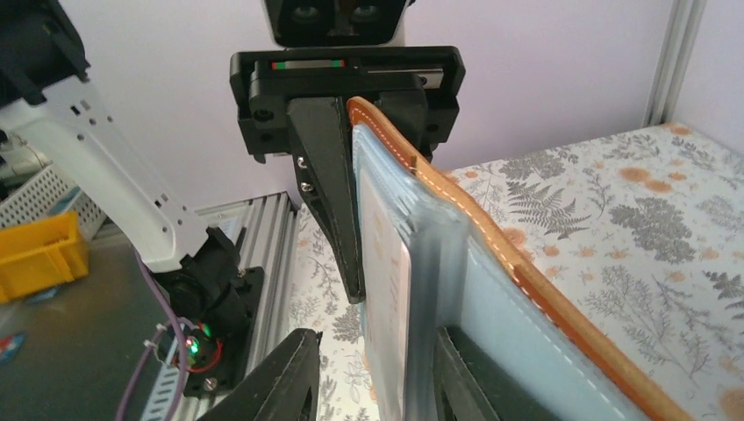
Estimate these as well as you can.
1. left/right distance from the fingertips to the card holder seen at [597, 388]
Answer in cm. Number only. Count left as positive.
-3.2
